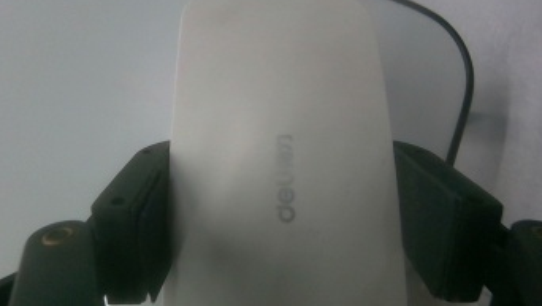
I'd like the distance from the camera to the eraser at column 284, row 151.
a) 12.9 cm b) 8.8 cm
b
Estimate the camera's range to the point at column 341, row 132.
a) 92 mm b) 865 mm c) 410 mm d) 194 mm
a
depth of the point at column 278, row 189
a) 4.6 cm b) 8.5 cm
b
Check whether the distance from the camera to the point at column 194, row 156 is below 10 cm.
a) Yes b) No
a
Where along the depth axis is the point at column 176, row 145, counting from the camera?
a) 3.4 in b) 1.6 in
a
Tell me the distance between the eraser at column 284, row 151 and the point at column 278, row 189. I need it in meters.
0.010 m
